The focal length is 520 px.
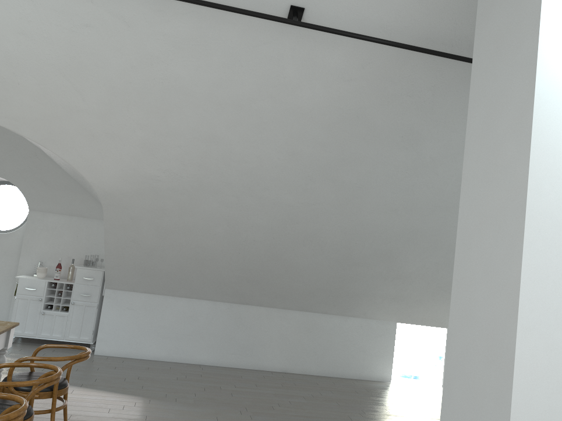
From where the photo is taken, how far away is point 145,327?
24.0 ft

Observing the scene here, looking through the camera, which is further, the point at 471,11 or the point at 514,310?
the point at 471,11

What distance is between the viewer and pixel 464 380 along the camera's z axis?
10.6ft

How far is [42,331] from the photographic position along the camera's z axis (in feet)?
23.7

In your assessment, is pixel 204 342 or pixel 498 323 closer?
pixel 498 323

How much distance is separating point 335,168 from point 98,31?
2675 millimetres

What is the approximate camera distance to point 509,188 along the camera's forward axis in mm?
3034

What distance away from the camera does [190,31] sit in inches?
169

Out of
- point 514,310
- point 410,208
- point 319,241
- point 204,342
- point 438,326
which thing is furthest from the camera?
point 438,326

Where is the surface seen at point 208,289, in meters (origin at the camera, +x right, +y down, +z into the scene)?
(-1.02, 1.11, 7.28)

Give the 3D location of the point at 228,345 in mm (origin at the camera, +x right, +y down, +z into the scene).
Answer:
(-768, 1951, 7518)

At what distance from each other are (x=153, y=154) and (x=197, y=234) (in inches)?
54.1

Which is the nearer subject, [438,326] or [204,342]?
[204,342]

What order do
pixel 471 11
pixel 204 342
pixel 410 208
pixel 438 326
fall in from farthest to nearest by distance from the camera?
1. pixel 438 326
2. pixel 204 342
3. pixel 410 208
4. pixel 471 11

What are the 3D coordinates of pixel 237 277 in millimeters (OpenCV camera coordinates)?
(-596, 917, 7064)

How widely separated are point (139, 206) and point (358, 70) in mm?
2937

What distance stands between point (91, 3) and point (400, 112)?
9.53 feet

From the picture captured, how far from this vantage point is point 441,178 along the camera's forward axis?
18.5ft

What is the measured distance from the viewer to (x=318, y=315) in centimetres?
781

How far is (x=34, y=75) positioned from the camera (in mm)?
4592

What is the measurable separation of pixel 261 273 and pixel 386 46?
363cm

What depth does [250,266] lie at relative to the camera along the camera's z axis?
687cm

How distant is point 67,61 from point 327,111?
2384 mm
